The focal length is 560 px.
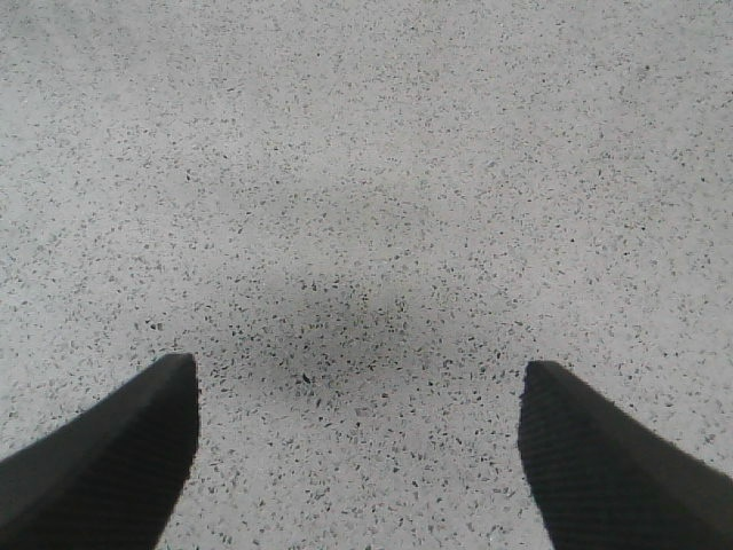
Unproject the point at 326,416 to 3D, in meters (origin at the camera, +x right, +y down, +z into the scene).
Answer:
(-0.017, 0.075, 0.276)

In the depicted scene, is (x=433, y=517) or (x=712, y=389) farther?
(x=712, y=389)

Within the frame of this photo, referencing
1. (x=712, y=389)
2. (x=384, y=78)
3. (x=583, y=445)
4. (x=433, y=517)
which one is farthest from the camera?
(x=384, y=78)

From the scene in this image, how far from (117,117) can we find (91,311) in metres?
0.130

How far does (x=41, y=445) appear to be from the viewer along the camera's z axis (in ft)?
0.258

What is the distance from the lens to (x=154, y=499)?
0.313 feet

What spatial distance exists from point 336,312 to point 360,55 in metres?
0.182

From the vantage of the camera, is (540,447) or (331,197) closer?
(540,447)

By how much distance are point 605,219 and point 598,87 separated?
0.097 metres

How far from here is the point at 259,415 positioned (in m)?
0.277

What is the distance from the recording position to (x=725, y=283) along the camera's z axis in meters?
0.302

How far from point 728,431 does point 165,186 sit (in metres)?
0.322

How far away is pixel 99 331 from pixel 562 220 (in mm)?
259

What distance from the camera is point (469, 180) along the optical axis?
0.333 metres

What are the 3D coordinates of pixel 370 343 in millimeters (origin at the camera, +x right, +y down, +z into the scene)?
(4, 42, 291)

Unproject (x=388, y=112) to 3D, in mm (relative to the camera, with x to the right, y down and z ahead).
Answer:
(16, -94, 356)

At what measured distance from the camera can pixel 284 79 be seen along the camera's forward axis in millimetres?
369

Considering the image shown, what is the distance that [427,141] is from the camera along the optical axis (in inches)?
13.60

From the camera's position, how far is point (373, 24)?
389mm

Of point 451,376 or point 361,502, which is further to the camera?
point 451,376

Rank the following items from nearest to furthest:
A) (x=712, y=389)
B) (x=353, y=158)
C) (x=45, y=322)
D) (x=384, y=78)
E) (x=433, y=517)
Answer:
1. (x=433, y=517)
2. (x=712, y=389)
3. (x=45, y=322)
4. (x=353, y=158)
5. (x=384, y=78)

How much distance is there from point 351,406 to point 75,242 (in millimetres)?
180

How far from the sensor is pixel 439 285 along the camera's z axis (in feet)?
0.997
